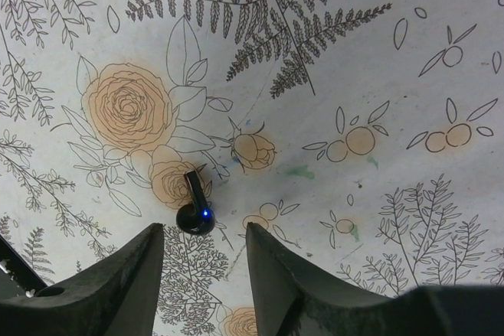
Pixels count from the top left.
1. What's the distance from the claw tips to the tiny black stemmed earbud at (x=194, y=216), in millimeters? A rough figure will do.
approx. 8 mm
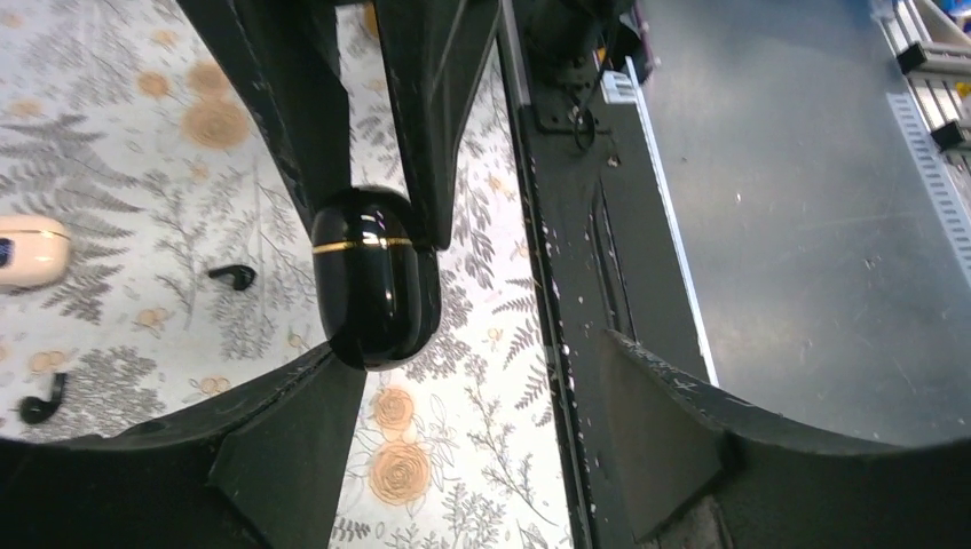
2. What's the distance from the claw tips to the beige oval case at (x=34, y=239), in millimeters? A rough figure will do.
approx. 313 mm
